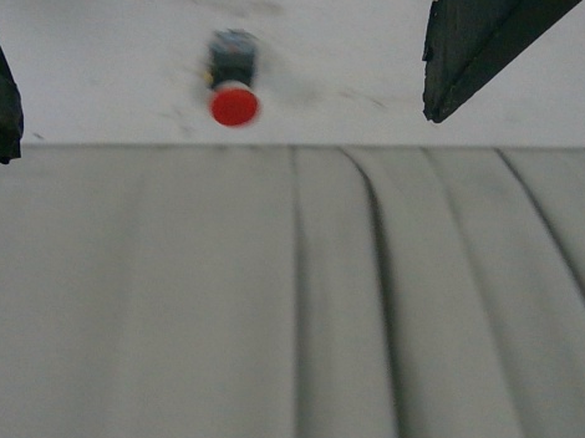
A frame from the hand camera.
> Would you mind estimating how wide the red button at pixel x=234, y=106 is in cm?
Approx. 3.7 centimeters
